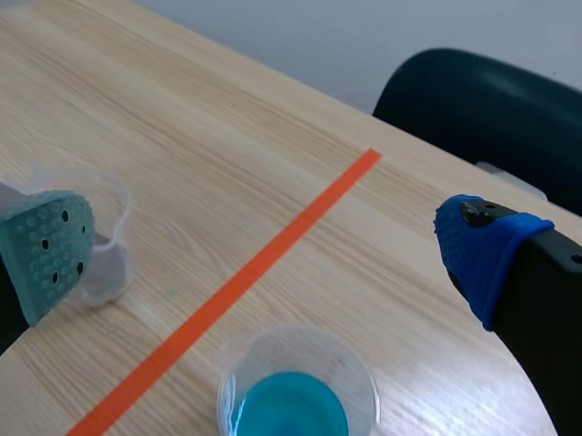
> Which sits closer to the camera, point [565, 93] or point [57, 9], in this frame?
point [565, 93]
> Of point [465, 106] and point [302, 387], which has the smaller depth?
point [302, 387]
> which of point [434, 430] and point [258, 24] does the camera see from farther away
point [258, 24]
